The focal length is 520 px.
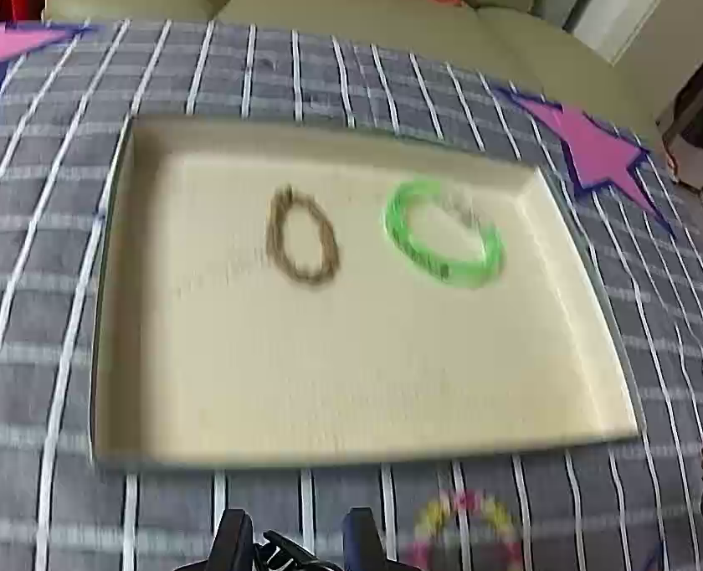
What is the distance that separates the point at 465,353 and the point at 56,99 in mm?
333

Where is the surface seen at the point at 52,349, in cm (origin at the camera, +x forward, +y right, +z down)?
(21.8, -14.3, 2.6)

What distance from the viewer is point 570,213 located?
41.2 centimetres

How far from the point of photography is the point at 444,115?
17.08 inches

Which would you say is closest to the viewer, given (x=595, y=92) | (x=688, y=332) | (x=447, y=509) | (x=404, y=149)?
(x=447, y=509)

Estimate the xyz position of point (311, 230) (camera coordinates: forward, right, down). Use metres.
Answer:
(0.302, -0.023, -0.032)

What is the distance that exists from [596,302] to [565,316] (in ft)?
0.09

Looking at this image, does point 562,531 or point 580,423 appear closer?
point 562,531

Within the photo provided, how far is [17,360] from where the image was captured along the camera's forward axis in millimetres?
209

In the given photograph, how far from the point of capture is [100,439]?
0.580 feet

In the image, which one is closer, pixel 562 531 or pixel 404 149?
pixel 562 531

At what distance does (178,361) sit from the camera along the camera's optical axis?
9.13 inches

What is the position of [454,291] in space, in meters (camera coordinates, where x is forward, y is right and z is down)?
(0.309, 0.062, 0.003)

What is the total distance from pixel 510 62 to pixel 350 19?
0.28 metres

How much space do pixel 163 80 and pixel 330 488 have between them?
1.045 ft

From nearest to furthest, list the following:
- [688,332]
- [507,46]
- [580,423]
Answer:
[580,423]
[688,332]
[507,46]

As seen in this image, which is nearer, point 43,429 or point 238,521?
point 238,521

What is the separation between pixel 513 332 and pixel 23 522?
0.28 metres

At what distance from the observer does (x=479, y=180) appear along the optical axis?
1.231 ft

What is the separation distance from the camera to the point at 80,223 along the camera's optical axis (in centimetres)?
26.4

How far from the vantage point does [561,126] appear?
50.6 centimetres

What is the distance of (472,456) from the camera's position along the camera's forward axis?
0.25 metres

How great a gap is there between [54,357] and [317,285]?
0.14 meters
